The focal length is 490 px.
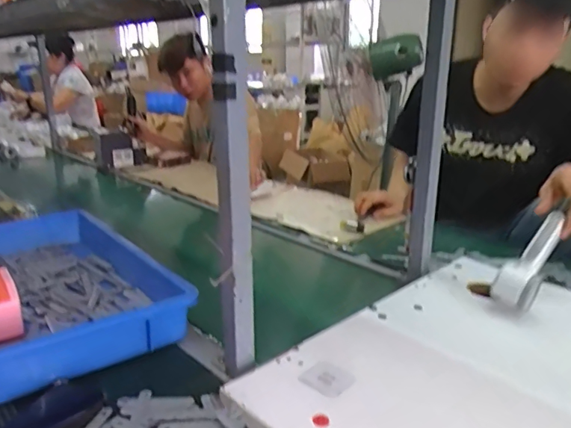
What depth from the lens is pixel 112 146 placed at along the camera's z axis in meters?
2.10

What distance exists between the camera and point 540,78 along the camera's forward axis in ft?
3.93

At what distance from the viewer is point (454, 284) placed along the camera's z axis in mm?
858

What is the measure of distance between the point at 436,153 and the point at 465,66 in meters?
0.52

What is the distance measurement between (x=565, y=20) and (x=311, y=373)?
0.97 m

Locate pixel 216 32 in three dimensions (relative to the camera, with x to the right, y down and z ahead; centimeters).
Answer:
(-7.5, -19.7, 52.8)

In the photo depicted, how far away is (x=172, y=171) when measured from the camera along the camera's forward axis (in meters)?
1.98

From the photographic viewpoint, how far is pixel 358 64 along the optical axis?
1.90 metres

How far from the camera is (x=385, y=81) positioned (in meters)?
1.93

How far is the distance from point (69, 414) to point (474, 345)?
559 millimetres

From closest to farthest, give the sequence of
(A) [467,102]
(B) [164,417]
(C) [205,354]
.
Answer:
1. (B) [164,417]
2. (C) [205,354]
3. (A) [467,102]

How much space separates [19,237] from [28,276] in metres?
0.15

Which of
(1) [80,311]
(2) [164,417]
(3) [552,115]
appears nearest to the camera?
(2) [164,417]

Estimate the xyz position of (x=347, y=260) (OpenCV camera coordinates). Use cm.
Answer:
(13.4, 10.1, 107.5)

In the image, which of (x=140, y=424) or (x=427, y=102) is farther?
(x=427, y=102)

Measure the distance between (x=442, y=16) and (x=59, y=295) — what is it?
0.80 m

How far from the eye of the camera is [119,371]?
66.2cm

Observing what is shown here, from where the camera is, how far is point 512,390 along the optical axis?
2.113ft

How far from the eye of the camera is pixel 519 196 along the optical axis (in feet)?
4.21

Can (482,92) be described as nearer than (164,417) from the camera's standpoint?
No

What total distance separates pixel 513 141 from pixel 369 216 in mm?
405

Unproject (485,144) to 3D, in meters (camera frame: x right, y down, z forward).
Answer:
(0.521, -0.182, 1.320)

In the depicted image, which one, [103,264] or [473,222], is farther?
[473,222]
